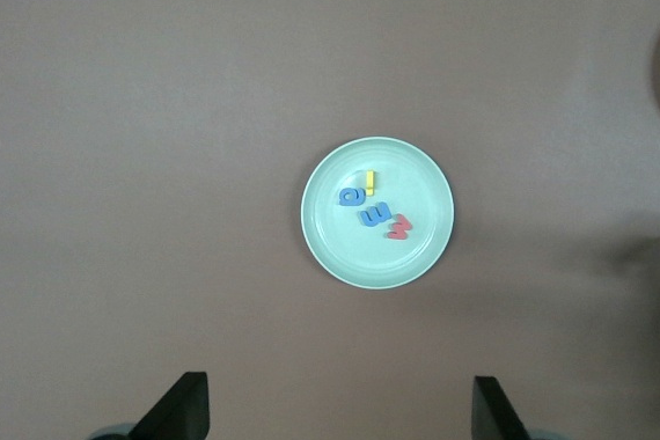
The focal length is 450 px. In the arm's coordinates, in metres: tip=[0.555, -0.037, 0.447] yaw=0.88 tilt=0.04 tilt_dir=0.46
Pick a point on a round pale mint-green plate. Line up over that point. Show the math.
Round pale mint-green plate: at (354, 251)
Going straight down, the gripper lands at: (350, 240)
Gap right in the picture ≈ 0.006 m
Gap up in the picture ≈ -0.016 m
Picture right, in the arm's axes = (cos(yaw), sin(yaw)) = (cos(0.88), sin(0.88)) = (0.637, 0.771)
Picture up, in the arm's axes = (-sin(yaw), cos(yaw)) = (-0.771, 0.637)
Move = gap right * picture right + gap up * picture up = 0.006 * (0.637, 0.771) + (-0.016) * (-0.771, 0.637) = (0.016, -0.006) m
New position = tip + move = (0.555, -0.037) + (0.016, -0.006) = (0.571, -0.043) m
Length of the move = sqrt(0.016^2 + (-0.006)^2) = 0.017 m
Lined up to begin with (within 0.02 m)? 0.017 < 0.02, so yes
